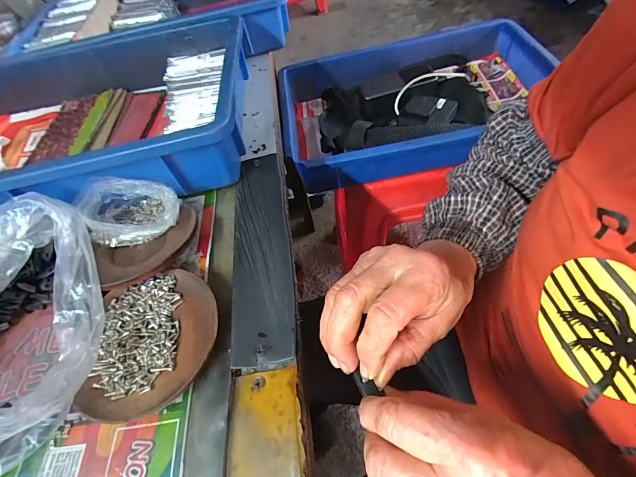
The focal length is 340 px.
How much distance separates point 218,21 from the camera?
47.0 cm

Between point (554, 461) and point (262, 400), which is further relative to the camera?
point (262, 400)

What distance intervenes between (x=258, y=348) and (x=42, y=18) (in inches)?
28.26

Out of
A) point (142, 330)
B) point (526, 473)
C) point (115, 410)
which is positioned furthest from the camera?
point (142, 330)

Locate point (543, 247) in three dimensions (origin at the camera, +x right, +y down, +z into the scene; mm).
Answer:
(157, 6, 233)

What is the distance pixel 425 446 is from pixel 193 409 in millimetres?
158

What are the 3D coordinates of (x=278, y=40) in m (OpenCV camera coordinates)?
(-0.062, -0.312, 0.531)

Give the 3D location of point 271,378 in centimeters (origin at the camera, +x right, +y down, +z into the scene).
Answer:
(-3.3, 10.0, 24.0)

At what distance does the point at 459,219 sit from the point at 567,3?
2.082 metres

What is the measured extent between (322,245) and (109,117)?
0.752m

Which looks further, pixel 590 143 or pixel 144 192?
pixel 144 192

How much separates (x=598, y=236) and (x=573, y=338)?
0.066m

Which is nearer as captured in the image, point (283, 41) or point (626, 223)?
point (626, 223)

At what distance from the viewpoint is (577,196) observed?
20.7 centimetres

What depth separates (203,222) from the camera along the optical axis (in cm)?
34.4

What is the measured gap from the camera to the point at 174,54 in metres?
0.485

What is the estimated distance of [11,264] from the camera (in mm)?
298

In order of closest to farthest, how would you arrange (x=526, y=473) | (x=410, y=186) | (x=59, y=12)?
1. (x=526, y=473)
2. (x=410, y=186)
3. (x=59, y=12)

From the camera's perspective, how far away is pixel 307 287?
1.034 meters

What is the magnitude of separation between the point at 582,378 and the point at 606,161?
5.15 inches

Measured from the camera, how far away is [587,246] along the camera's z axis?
0.194m

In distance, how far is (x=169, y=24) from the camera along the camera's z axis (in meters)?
0.471

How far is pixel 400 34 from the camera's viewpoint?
1927 mm
